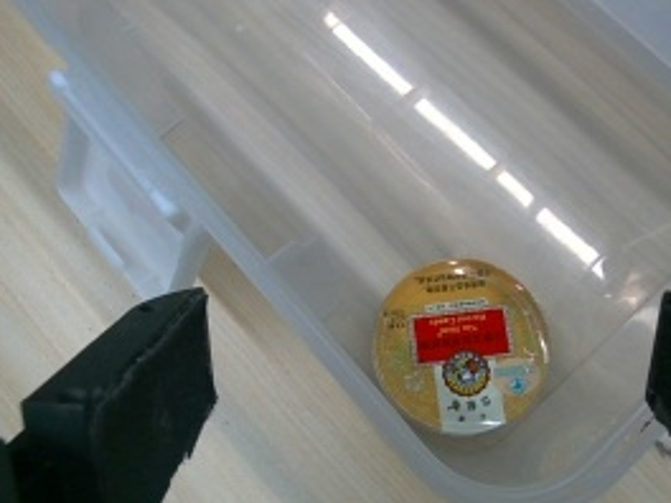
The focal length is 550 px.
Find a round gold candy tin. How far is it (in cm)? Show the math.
Location: (461, 351)
Opposite edges: (374, 346), (547, 346)
Size in the image = 547 - 374 = 173 px
Actual size ≈ 6.7 cm
Depth = focal length * actual size / size in the image = 550 * 6.7 / 173 = 21.3 cm
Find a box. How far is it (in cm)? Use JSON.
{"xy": [634, 138], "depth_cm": 26.5}
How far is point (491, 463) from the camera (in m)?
0.23
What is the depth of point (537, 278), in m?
0.25
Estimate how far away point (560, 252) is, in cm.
25.2
